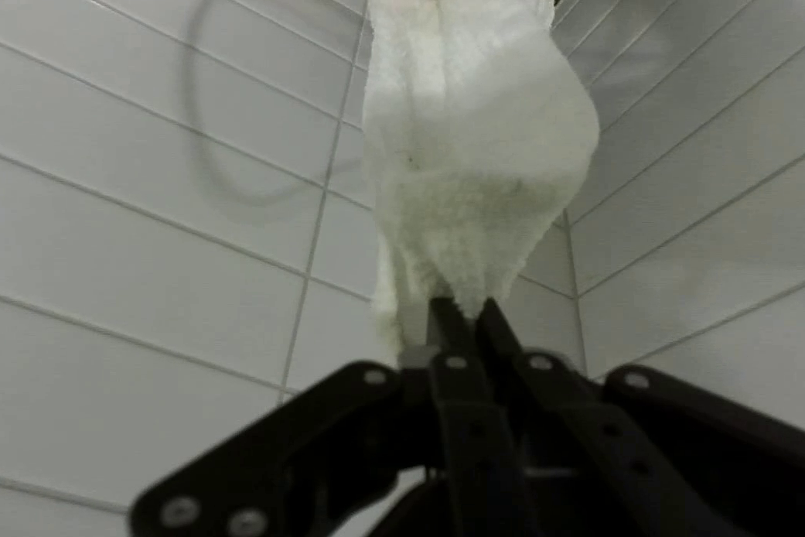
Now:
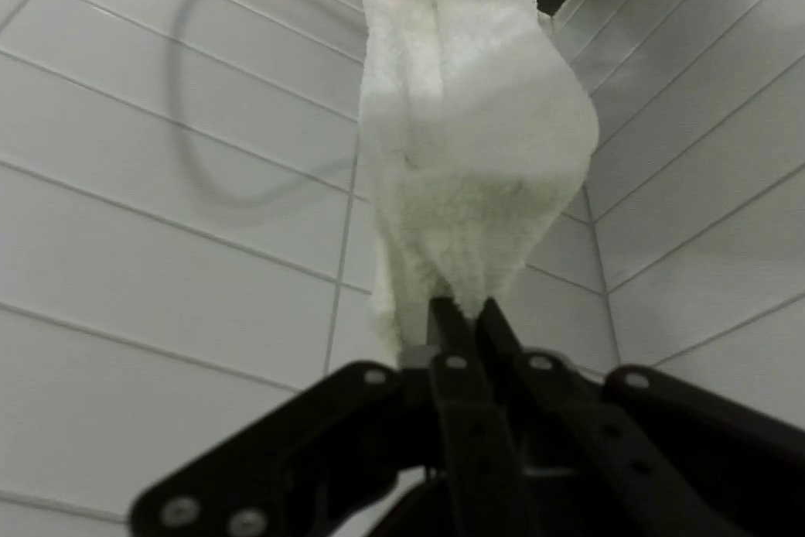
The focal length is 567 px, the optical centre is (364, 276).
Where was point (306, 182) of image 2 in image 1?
[282, 177]
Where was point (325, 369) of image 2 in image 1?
[290, 363]
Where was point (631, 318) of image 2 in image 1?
[598, 322]
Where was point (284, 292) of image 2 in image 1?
[252, 284]
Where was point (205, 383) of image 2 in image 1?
[167, 370]
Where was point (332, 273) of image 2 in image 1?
[301, 267]
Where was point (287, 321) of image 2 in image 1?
[253, 313]
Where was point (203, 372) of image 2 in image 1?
[166, 360]
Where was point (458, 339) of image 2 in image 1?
on the gripper
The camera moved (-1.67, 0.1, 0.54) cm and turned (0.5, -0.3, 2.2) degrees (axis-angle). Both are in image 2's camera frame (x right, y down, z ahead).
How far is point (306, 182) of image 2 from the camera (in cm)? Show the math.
Match in image 1: (282, 177)
Lens distortion: small
With the camera's turn undone = (282, 177) rotated by (-0.5, 0.3, -2.2) degrees = (282, 185)
Parallax in x = 282 - 306 = -24 px
Pixels from centre = 282 - 364 = -82 px
Depth = (focal length × move right - pixels from centre × move ahead) / parallax = (567 × (-1.67) - (-82) × 0.54) / (-24) = (-946.89 - (-44.28)) / (-24) = -902.61 / (-24) = 37.6 cm
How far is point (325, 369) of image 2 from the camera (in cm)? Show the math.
Match in image 1: (290, 363)
Lens distortion: small
With the camera's turn undone = (290, 363) rotated by (-0.5, 0.3, -2.2) degrees = (296, 371)
Parallax in x = 296 - 325 = -29 px
Pixels from centre = 296 - 364 = -68 px
Depth = (focal length × move right - pixels from centre × move ahead) / parallax = (567 × (-1.67) - (-68) × 0.54) / (-29) = (-946.89 - (-36.72)) / (-29) = -910.17 / (-29) = 31.4 cm
